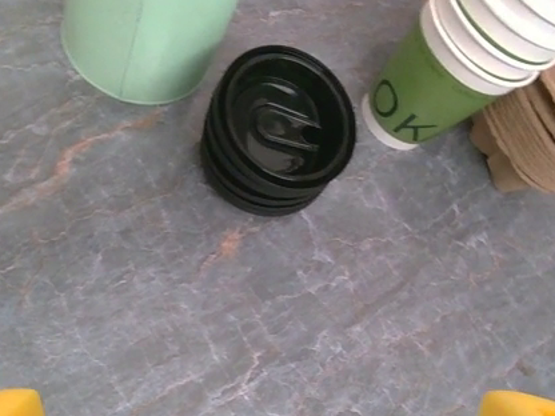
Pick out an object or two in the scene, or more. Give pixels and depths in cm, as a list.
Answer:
- cups (499, 19): 30.2 cm

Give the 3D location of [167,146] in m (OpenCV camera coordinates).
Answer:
(-0.074, -0.041, 0.348)

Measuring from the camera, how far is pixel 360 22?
47.5cm

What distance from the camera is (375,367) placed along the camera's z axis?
342 mm

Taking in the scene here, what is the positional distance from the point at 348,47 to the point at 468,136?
0.427 feet

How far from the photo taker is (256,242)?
0.345m

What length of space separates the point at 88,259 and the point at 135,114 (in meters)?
0.106

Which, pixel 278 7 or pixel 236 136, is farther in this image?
pixel 278 7

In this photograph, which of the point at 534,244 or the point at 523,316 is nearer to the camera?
the point at 523,316

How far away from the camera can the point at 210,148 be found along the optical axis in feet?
1.031

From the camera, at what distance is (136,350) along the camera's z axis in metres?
0.288

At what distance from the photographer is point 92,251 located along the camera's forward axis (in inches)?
11.84

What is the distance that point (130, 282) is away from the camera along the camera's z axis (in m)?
0.302

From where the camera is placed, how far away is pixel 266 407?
30.4 cm

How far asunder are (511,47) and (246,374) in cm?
24.6

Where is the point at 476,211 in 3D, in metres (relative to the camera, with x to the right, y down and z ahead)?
(0.162, 0.003, 0.435)

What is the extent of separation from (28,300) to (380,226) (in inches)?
9.55
